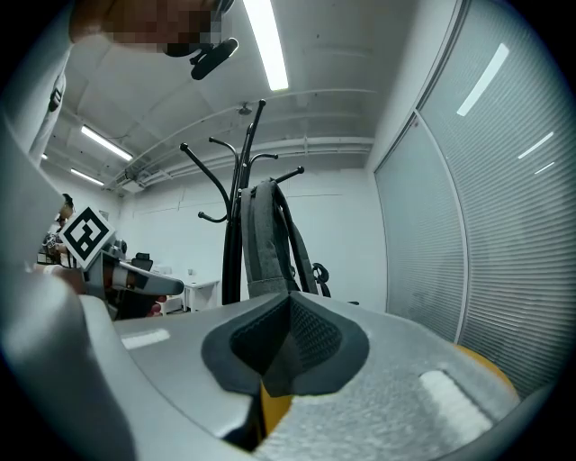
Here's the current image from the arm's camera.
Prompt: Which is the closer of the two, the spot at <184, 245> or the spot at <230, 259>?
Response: the spot at <230, 259>

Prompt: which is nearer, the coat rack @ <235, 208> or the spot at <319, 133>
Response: the coat rack @ <235, 208>

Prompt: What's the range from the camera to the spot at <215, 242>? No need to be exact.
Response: 208 cm

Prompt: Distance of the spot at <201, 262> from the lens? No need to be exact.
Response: 204 cm

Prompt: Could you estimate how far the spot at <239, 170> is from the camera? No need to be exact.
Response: 40 cm

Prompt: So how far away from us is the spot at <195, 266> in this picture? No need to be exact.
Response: 205 cm

